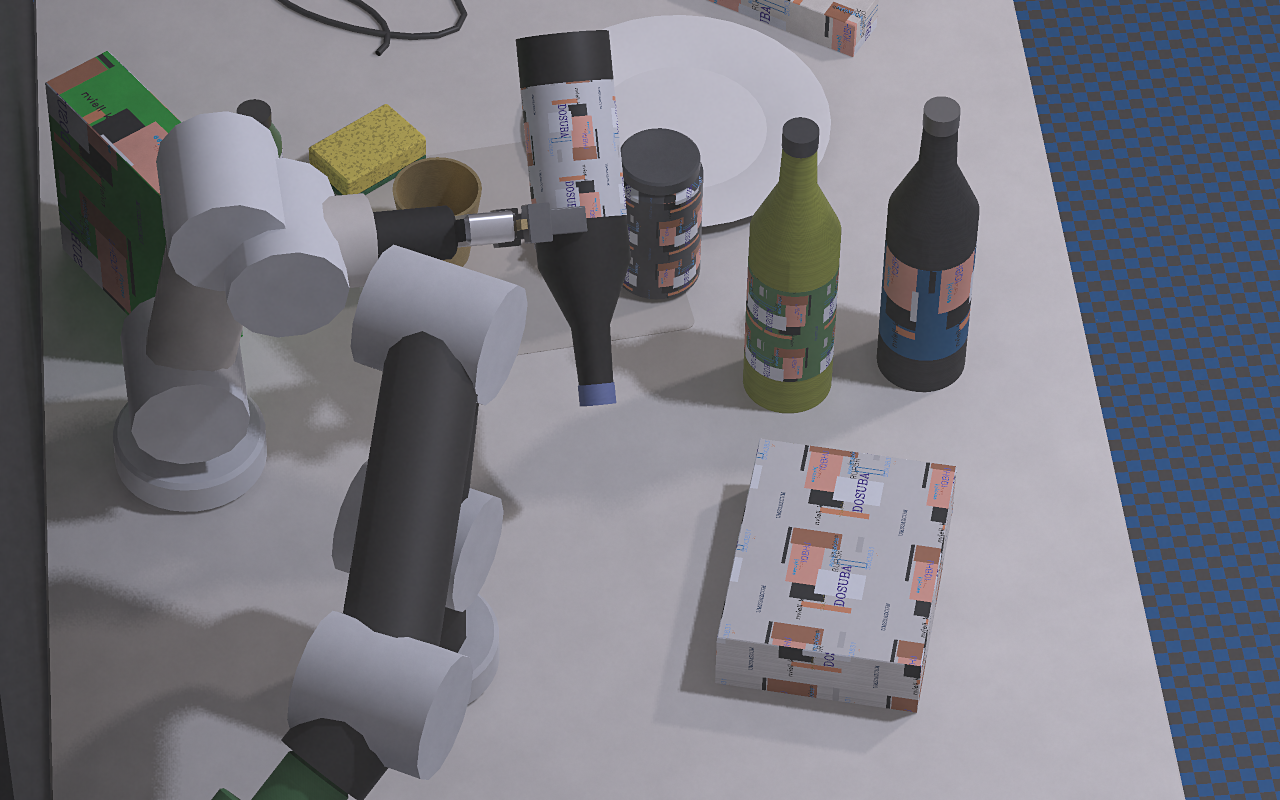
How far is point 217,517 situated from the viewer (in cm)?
403.3

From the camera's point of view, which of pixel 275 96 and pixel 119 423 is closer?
pixel 119 423

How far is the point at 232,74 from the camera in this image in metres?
4.384

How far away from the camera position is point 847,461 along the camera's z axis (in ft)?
13.142

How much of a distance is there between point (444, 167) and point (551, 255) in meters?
0.323

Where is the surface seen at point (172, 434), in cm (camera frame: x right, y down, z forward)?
(-38.2, 2.8, 397.4)

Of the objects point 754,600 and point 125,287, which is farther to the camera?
point 125,287

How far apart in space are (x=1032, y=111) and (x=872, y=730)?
726mm

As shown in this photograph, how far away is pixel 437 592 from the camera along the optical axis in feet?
11.688

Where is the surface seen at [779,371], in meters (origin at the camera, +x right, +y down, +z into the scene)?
(0.117, -0.024, 4.082)

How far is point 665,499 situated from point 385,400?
469 mm

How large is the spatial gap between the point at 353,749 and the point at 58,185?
85.3 centimetres

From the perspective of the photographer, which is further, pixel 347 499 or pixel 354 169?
pixel 354 169

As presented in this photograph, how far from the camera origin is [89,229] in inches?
163.85

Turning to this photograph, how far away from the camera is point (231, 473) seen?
4.021 metres

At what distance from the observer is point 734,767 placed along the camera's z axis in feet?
12.686

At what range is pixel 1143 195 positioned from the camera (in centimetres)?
533.8
